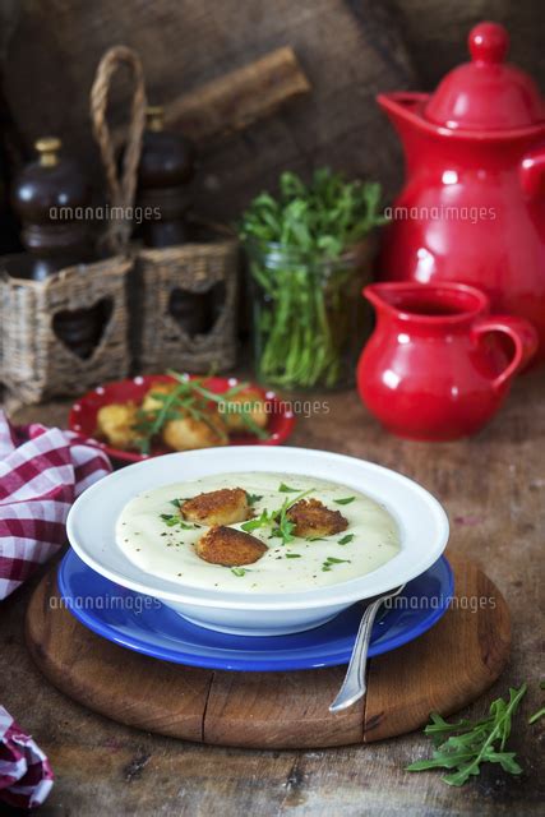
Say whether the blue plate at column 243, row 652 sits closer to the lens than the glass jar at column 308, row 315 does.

Yes

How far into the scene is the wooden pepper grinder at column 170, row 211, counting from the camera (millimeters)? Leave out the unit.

1453

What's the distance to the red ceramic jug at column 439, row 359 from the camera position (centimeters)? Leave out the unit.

134

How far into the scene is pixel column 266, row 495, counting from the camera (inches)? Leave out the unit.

43

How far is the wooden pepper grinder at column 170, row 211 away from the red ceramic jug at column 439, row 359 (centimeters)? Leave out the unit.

27

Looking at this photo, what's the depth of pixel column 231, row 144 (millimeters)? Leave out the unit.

1544

